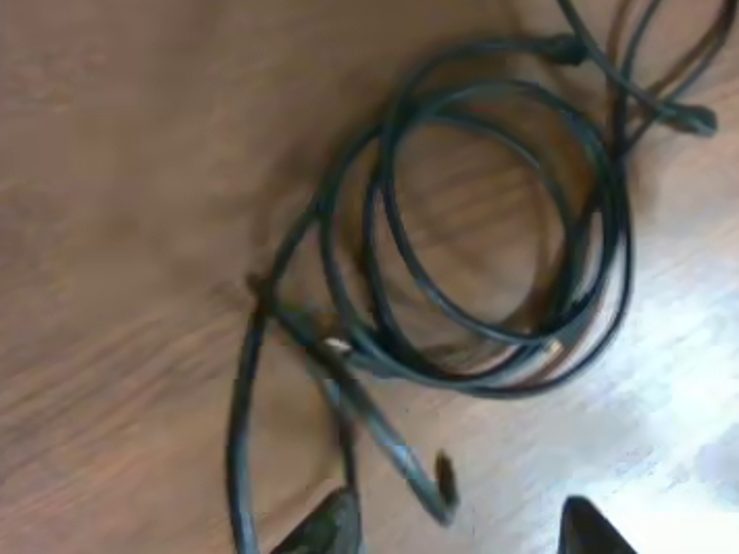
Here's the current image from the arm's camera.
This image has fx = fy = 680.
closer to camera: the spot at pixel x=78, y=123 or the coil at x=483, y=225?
spot at pixel x=78, y=123
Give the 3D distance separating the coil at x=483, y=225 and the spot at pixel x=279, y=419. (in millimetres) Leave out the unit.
130
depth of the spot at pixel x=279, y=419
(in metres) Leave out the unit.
0.293
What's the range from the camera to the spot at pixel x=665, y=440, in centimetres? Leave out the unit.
36.0
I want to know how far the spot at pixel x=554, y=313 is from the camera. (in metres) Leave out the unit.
0.337
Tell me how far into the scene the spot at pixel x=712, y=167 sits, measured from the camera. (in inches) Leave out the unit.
14.8
